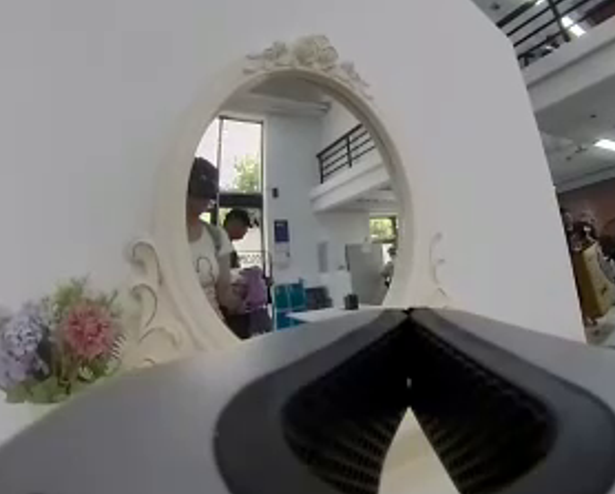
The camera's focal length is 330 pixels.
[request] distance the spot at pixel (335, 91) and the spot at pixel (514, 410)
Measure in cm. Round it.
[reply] 76 cm
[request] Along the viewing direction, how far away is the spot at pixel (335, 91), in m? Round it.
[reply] 0.72 m
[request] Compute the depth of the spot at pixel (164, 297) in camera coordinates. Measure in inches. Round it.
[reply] 21 in
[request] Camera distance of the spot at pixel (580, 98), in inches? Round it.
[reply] 95 in
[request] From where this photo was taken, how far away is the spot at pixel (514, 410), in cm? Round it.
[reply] 6 cm
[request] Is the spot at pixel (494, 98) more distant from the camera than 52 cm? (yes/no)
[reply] yes
